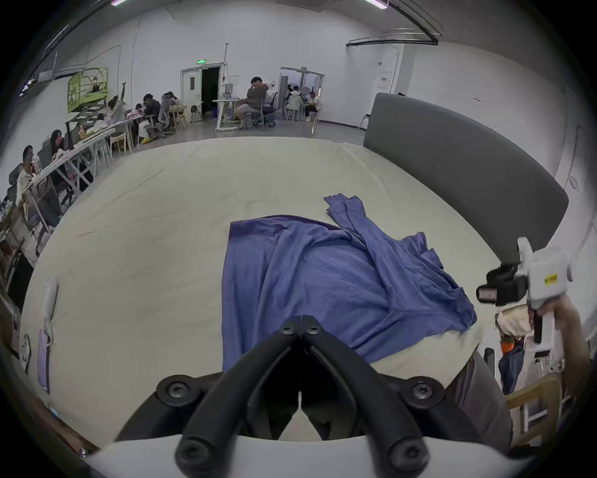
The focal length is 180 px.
- the spot at (x=262, y=107) camera distance (meters): 3.31
- the spot at (x=242, y=178) z distance from camera (meters): 0.57
- nearest to cam (the spot at (x=249, y=94)|the spot at (x=446, y=204)): spot at (x=446, y=204)
- depth at the spot at (x=190, y=116) (meters): 4.33
- camera-to-spot at (x=173, y=251) distance (meters): 0.31
- direct distance the spot at (x=249, y=94)–the spot at (x=242, y=116) (meters): 0.56
- the spot at (x=242, y=116) distance from lens (meters): 3.25
